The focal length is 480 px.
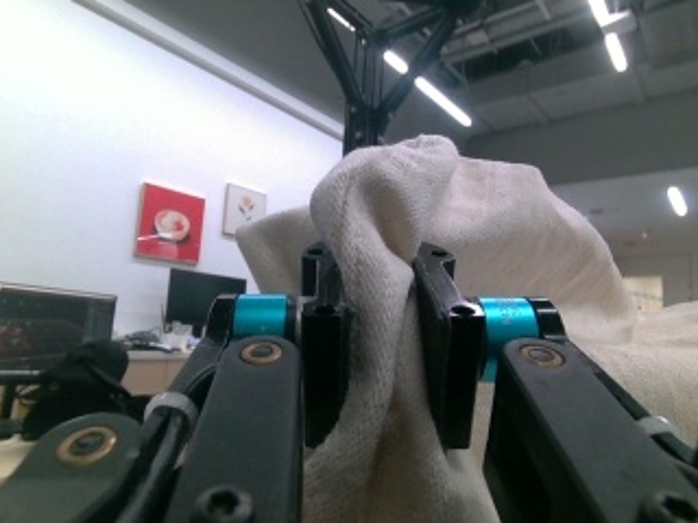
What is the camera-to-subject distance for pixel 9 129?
2.507 meters

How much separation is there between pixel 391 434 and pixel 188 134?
11.879ft

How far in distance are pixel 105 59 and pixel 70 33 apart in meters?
0.230

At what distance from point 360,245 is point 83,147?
323.5 centimetres

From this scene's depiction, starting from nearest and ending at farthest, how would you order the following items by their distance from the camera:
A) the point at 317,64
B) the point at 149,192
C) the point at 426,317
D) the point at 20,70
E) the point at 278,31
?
the point at 426,317
the point at 20,70
the point at 149,192
the point at 278,31
the point at 317,64

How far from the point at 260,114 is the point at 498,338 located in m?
4.124

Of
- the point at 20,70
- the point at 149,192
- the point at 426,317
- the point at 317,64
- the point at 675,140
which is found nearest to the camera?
the point at 426,317

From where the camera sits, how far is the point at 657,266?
18.813 feet

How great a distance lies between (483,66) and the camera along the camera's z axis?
5330 mm

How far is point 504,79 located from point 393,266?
595.0 cm

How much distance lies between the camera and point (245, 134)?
3799mm

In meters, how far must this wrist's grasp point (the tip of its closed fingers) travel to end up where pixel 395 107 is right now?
1.445

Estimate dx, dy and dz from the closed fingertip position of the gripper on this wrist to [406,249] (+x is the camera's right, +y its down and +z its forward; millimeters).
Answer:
(9, -10, 3)

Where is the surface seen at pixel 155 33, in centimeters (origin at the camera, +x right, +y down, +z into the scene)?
(-131.9, -155.9, 316.5)

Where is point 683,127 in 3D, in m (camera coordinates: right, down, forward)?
(3.499, -1.405, 5.060)

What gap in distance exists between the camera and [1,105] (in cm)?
248.1

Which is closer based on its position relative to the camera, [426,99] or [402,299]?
[402,299]

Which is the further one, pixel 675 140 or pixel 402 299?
pixel 675 140

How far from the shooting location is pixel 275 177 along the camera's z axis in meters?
4.017

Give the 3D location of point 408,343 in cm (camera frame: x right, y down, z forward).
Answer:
(1.2, 1.7, 9.8)

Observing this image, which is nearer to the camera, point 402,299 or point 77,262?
point 402,299

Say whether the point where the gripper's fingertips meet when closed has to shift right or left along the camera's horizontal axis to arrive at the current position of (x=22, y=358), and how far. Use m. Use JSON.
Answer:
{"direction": "left", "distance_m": 1.069}

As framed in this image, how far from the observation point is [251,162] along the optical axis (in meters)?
3.831

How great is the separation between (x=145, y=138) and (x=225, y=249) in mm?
972

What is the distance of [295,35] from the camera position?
4237 millimetres

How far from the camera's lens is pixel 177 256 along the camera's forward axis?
328.1cm

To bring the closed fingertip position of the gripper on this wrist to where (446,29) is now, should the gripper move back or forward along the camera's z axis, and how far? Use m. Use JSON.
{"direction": "forward", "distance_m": 1.232}
